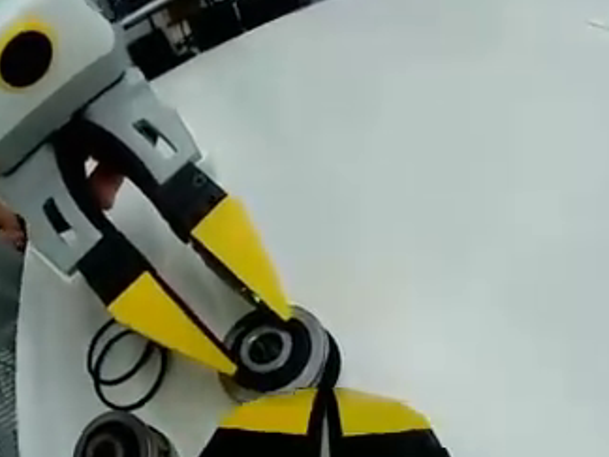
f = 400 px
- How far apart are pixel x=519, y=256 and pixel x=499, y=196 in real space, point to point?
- 4 centimetres
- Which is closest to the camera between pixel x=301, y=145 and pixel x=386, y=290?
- Pixel x=386, y=290
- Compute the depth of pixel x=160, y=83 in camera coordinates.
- 52 centimetres
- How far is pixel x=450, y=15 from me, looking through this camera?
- 39 centimetres
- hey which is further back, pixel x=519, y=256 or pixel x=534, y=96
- Pixel x=534, y=96
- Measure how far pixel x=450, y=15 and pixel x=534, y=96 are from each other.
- 22 centimetres
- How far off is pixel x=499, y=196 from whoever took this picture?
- 18 centimetres
